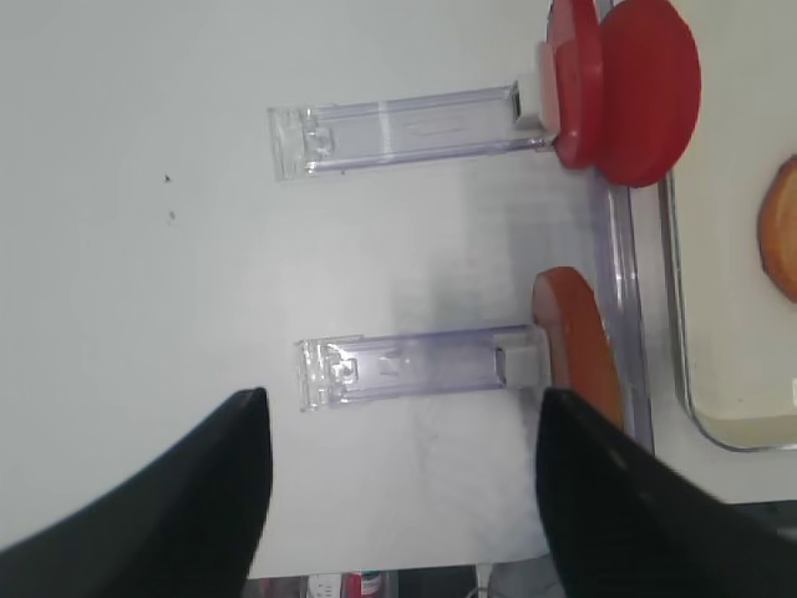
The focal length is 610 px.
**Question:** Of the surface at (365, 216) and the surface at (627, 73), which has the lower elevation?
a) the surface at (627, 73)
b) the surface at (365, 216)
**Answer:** b)

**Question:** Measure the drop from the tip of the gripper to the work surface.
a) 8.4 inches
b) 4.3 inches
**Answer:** a)

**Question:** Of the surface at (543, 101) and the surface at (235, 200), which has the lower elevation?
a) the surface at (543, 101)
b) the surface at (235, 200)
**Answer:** b)

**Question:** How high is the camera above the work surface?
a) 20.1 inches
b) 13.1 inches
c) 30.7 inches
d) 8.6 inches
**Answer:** b)

